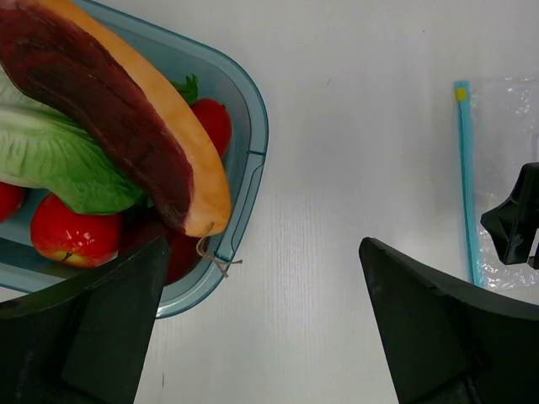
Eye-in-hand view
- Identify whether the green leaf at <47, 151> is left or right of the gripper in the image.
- left
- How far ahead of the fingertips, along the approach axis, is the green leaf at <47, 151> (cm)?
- about 11.3 centimeters
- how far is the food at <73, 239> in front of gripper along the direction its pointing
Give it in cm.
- about 7.5 centimeters
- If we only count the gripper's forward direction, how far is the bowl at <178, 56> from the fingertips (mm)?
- about 208 millimeters
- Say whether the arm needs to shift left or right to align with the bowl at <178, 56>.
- left
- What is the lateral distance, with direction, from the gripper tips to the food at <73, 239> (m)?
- left by 0.167 meters
